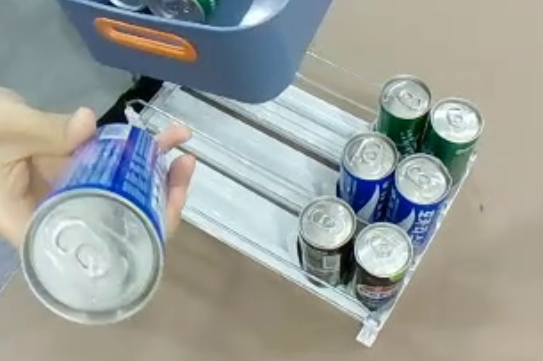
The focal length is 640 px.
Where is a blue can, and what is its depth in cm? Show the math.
Location: (421, 185)
Edge pixels: (391, 190), (439, 210)
Size in the image = sqrt((439 - 391)^2 + (210 - 190)^2) = 52 px
Actual size ≈ 4.6 cm
Depth = focal length * actual size / size in the image = 640 * 4.6 / 52 = 56.6 cm
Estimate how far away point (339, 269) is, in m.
0.610
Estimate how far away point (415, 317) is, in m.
0.654
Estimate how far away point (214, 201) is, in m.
0.713
